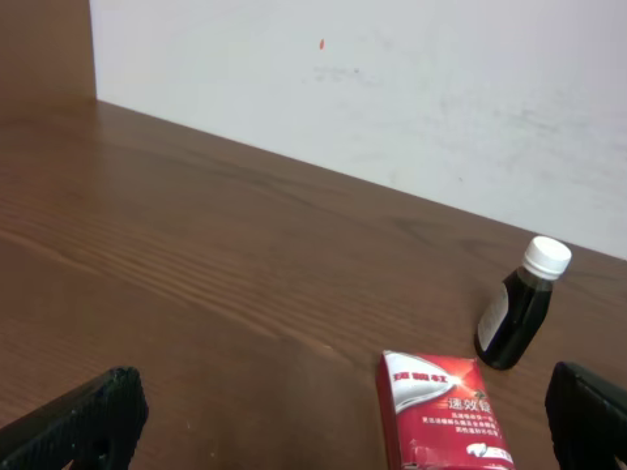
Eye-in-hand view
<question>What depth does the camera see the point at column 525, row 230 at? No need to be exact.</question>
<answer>Close to 0.57 m.</answer>
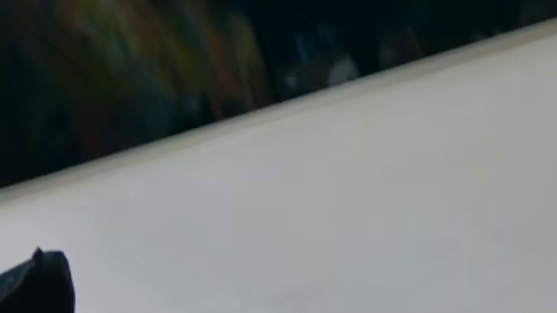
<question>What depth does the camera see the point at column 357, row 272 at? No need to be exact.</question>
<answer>Close to 0.67 m.</answer>
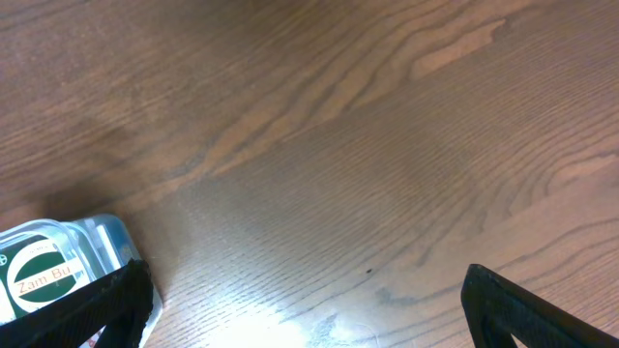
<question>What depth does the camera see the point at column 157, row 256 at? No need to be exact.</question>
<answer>Close to 0.30 m.</answer>
